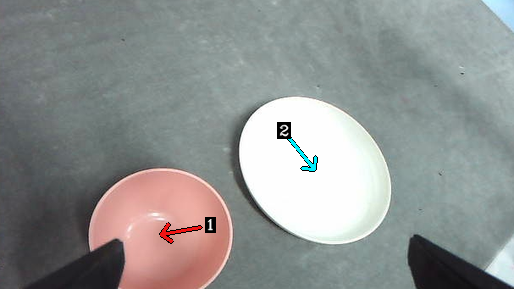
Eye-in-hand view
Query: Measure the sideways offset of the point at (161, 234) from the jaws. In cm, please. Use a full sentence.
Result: Relative to the jaws, the side-to-side position of the point at (161, 234) is 10.8 centimetres left.
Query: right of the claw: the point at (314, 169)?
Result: yep
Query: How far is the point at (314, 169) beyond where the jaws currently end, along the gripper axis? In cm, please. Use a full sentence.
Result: The along-axis distance from the fingertips to the point at (314, 169) works out to 35.3 centimetres.
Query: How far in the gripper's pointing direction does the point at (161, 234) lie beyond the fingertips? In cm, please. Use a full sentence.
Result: Along the gripper's pointing direction, the point at (161, 234) lies ahead of the fingertips by 23.0 centimetres.
